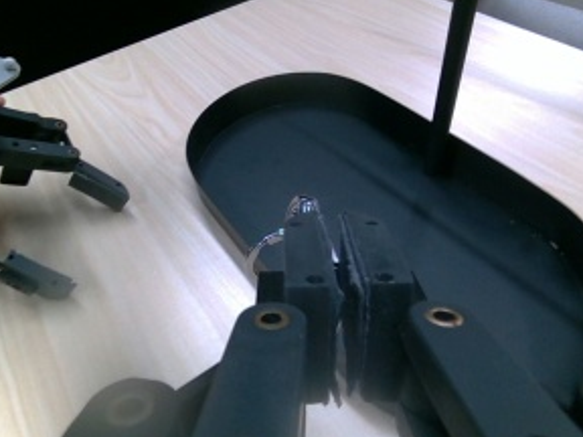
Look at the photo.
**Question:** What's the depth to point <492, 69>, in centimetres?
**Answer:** 39.9 cm

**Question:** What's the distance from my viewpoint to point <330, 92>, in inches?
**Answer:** 14.6 in

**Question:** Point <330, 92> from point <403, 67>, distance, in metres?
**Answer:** 0.092 m

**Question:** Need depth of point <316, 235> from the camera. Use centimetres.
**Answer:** 9.6 cm

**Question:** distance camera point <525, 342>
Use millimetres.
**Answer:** 222 mm

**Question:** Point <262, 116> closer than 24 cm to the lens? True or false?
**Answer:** False

